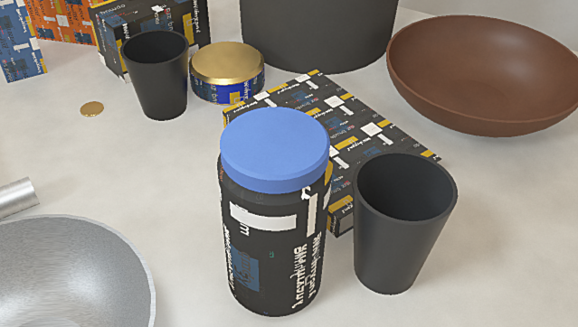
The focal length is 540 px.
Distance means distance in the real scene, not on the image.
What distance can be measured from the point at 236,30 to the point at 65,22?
0.217 m

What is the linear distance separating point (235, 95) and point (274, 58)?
0.087 m

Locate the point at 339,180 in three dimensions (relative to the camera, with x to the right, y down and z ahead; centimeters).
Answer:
(4.4, 1.5, 47.6)

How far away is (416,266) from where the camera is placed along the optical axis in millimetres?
396

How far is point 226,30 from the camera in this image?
0.709 meters

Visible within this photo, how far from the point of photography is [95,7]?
1.967 feet

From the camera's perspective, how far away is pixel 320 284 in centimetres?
42.7

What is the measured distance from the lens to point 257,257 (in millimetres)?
351

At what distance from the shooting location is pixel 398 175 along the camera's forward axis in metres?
0.408

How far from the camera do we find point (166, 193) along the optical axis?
0.493 m

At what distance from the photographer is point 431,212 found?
1.324ft

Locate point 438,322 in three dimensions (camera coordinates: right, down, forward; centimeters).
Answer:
(11.0, 11.8, 40.6)

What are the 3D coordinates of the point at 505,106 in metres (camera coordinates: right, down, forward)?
(0.233, -0.062, 0.592)

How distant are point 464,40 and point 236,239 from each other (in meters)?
0.425

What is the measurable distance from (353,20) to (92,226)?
0.357 m

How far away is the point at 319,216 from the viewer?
342 millimetres

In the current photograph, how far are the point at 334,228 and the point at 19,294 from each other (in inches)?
9.91
